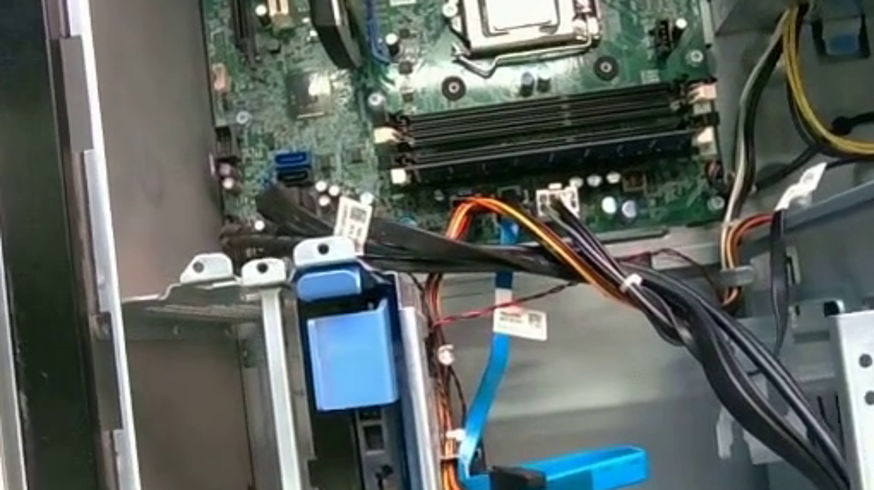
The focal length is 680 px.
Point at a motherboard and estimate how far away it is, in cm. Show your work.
Pixel: (417, 57)
Endpoints: (209, 68), (710, 68)
Size in pixels = 710 - 209 = 501 px
Real size ≈ 24.4 cm
Distance from the camera = focal length × real size / size in pixels = 680 × 24.4 / 501 = 33.1 cm
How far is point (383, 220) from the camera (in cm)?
26.1
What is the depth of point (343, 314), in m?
0.195
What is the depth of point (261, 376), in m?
0.347
